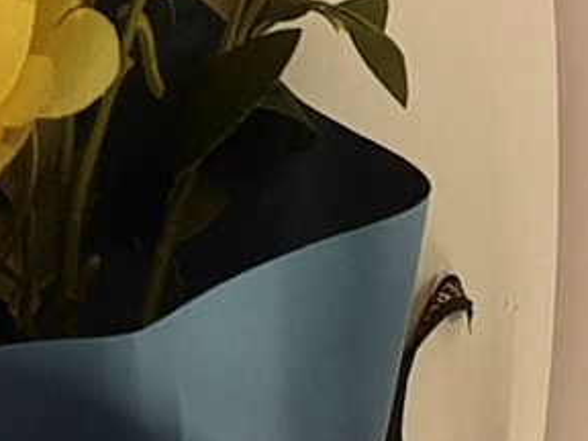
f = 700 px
Q: Give me the depth of pixel (80, 221). Tell me briefly.
A: Depth: 115 mm.
Q: I'm checking: pixel (313, 60) further than 140 mm from the camera? Yes or no?
A: Yes.
Q: Which is the more distant of pixel (564, 99) and pixel (419, 393)? Answer in a sentence.
A: That's pixel (564, 99).
Q: how far away is pixel (554, 395) from the camera in this shot
Answer in a sentence.
A: It's roughly 642 mm from the lens.
Q: Find the depth of pixel (17, 37). Tell me briefly.
A: Roughly 70 mm.
